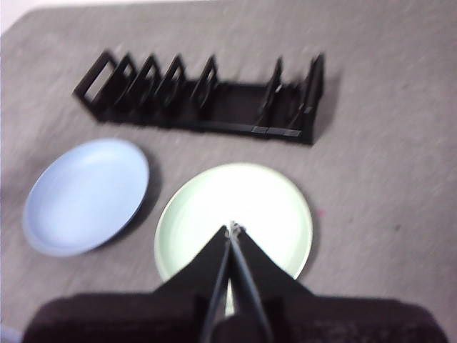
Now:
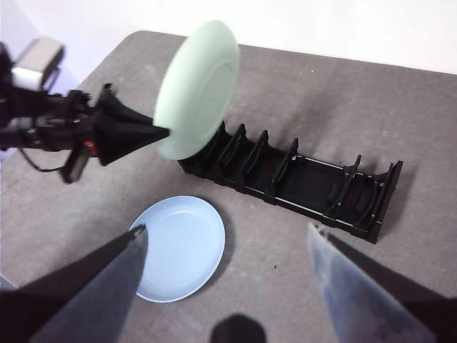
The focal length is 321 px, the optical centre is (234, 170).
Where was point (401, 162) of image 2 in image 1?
[322, 57]
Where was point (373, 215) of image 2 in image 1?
[301, 107]
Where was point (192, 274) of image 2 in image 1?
[114, 220]
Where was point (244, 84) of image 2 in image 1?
[157, 33]
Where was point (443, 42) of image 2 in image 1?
out of view
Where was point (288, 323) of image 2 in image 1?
hidden
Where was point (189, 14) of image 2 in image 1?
out of view
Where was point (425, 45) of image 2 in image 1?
out of view
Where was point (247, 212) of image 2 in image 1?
[173, 147]
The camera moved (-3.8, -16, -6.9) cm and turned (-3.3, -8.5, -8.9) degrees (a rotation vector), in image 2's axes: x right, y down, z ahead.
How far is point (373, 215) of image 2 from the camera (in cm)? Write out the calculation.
In image 1: (301, 107)
Lens distortion: small
Without the rotation = (301, 107) rotated by (3.3, 8.5, 8.9) degrees = (365, 100)
Parallax in y = 100 − 215 = -115 px
Pixels from centre = 100 − 170 = -70 px
Depth = (focal length × move down − pixels from centre × move ahead) ÷ parallax = (321 × (-16) − (-70) × (-6.9)) ÷ (-115) = (-5136 − 483) ÷ (-115) = -5619 ÷ (-115) = 48.9 cm
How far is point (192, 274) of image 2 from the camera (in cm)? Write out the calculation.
In image 1: (114, 220)
Lens distortion: small
Without the rotation = (114, 220) rotated by (3.3, 8.5, 8.9) degrees = (162, 185)
Parallax in y = 185 − 274 = -89 px
Pixels from centre = 185 − 170 = 15 px
Depth = (focal length × move down − pixels from centre × move ahead) ÷ parallax = (321 × (-16) − 15 × (-6.9)) ÷ (-89) = (-5136 − (-103.5)) ÷ (-89) = -5032.5 ÷ (-89) = 56.5 cm
